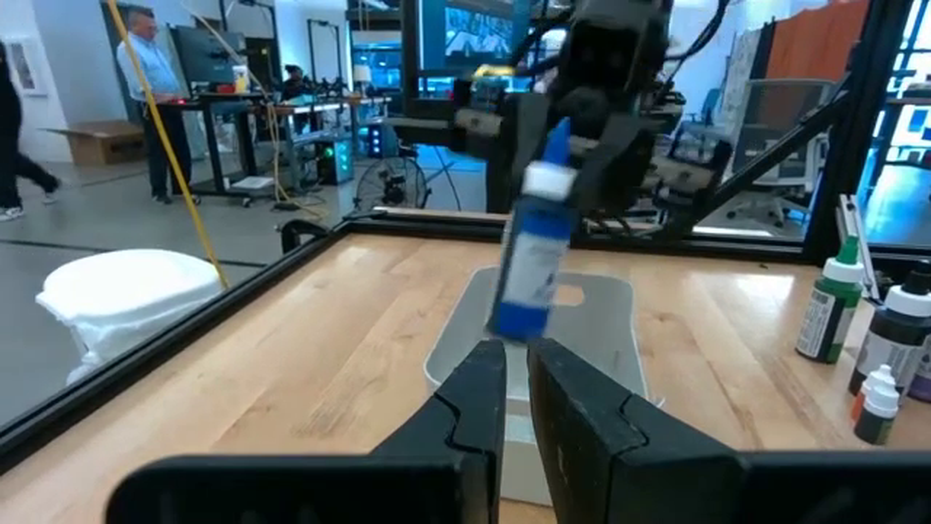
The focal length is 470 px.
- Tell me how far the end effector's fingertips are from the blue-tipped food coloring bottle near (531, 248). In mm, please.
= 142
